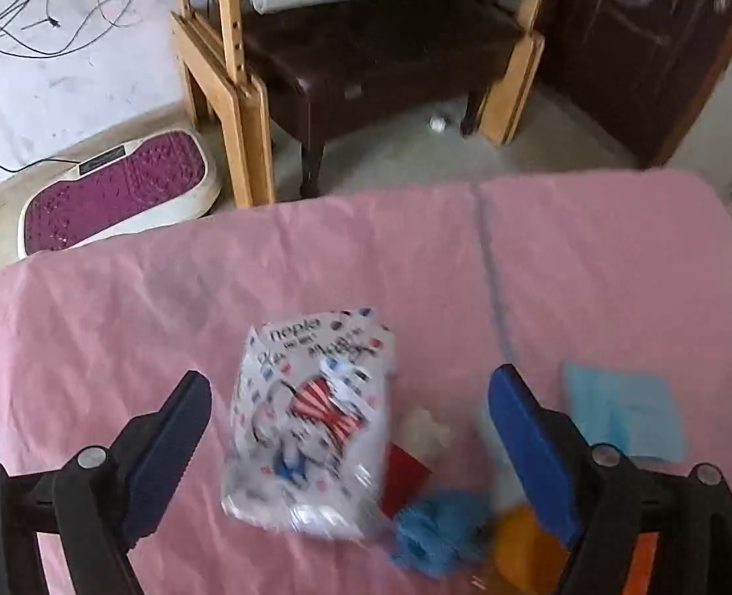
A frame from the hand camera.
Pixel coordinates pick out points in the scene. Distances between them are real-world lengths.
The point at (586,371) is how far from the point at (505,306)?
around 0.055 meters
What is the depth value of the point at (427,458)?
around 0.148 meters
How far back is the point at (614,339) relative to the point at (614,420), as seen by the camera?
around 0.036 meters
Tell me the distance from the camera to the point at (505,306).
around 0.196 meters
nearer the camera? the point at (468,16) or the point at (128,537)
the point at (128,537)
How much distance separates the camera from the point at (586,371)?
around 0.182 meters
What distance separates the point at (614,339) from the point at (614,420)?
around 0.054 meters
